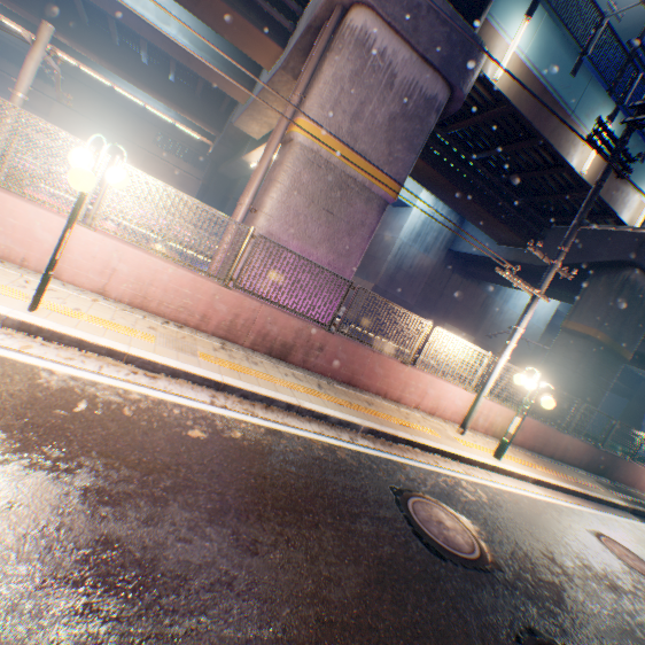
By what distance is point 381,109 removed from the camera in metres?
8.75

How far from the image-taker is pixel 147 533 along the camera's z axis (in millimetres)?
2831

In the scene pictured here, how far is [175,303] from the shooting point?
6870 mm

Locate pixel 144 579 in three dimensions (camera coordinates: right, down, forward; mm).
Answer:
(-1177, 1685, 2502)

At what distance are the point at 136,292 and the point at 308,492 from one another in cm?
462

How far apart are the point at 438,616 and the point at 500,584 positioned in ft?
4.95

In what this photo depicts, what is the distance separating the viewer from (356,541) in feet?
13.0

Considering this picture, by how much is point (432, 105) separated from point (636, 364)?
2617 cm

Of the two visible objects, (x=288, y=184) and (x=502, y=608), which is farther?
(x=288, y=184)

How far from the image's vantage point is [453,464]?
7906 mm

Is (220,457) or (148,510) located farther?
(220,457)

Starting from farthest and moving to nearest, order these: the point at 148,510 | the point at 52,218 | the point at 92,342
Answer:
the point at 52,218 > the point at 92,342 > the point at 148,510

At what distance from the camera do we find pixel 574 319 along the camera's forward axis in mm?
15375

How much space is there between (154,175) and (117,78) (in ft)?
56.2

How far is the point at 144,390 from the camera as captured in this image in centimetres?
467

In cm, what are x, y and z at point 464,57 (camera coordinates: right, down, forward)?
(360, -673, 902)

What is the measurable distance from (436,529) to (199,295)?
17.8 feet

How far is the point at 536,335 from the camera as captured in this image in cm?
2777

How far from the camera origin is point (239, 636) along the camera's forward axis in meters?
2.46

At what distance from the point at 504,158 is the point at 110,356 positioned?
1530 cm

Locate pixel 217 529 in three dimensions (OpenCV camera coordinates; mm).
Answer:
(-888, 1743, 3189)

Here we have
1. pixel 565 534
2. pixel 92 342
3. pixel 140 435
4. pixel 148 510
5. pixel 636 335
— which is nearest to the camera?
pixel 148 510

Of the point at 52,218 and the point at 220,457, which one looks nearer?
the point at 220,457
